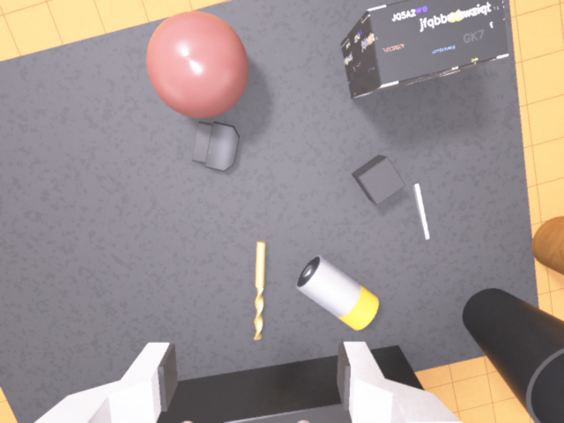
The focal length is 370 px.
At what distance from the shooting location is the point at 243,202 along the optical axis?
11.89 inches

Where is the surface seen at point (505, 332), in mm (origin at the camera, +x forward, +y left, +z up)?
(267, -162, -88)

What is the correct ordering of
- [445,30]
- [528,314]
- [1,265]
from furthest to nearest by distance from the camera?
1. [1,265]
2. [528,314]
3. [445,30]

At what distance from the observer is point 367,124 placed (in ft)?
0.95

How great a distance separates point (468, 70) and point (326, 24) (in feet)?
0.38

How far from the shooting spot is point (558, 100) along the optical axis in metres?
0.29

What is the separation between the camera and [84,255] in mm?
309

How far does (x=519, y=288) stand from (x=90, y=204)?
14.77 inches

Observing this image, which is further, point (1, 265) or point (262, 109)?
point (1, 265)

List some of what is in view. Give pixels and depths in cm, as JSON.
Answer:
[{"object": "box", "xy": [421, 42], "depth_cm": 20.2}, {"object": "plug", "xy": [216, 145], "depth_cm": 28.3}, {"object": "battery", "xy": [337, 293], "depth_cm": 28.7}, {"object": "ball", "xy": [197, 64], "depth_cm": 21.6}, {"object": "cube", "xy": [378, 179], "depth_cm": 27.4}, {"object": "cup", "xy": [521, 349], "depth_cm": 24.6}]

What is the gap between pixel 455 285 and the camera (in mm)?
323

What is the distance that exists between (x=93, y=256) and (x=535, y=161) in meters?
0.38

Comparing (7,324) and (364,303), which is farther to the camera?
(7,324)

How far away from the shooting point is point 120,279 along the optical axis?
0.31 meters

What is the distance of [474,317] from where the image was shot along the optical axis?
0.31 metres

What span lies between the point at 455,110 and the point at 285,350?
24.9cm

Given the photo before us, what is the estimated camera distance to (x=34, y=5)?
0.876 ft

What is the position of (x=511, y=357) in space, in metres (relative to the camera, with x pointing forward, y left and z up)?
(0.251, -0.157, -0.100)
